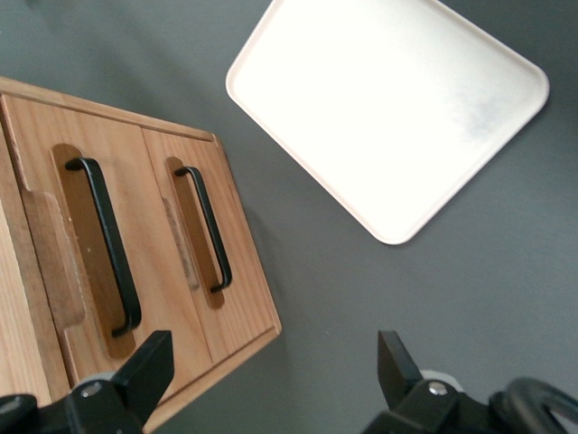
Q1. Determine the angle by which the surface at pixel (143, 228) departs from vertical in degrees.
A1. roughly 2°

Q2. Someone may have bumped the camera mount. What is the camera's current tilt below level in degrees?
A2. roughly 63°

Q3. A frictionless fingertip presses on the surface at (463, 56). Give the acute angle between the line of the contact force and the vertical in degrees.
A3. roughly 0°

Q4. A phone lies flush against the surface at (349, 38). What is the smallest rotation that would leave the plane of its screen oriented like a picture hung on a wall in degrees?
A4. roughly 90°

